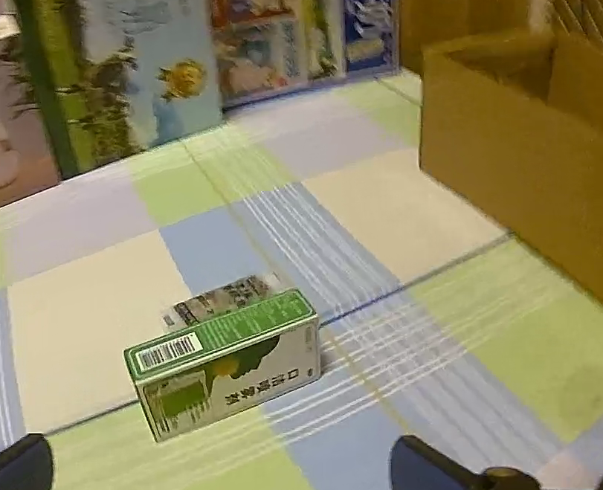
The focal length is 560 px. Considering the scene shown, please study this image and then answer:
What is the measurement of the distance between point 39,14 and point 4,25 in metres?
0.047

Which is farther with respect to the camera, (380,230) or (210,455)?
(380,230)

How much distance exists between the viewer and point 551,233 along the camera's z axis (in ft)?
1.406

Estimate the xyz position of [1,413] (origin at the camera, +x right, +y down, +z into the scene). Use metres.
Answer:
(-0.206, 0.114, 0.330)

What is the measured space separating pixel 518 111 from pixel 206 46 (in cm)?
35.1

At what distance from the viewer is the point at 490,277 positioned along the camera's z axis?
43.4cm

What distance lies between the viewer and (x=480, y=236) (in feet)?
1.563

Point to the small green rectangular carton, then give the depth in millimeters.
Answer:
[227,364], 313 millimeters

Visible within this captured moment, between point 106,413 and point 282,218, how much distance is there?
239 millimetres

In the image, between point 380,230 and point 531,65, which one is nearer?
point 380,230

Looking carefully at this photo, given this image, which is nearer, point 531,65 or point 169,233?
point 169,233

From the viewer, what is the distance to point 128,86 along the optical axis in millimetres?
563

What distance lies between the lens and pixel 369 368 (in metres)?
0.365

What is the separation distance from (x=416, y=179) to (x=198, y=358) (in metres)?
0.328

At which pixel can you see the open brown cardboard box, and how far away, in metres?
(543, 162), 0.410 metres

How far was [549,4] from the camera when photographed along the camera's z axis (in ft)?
3.055

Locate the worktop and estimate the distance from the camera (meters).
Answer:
(424, 221), 0.493 meters

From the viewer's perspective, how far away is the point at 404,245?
1.538 ft

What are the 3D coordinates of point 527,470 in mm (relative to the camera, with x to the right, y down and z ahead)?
(140, 129, 294)

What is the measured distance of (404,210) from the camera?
508 mm
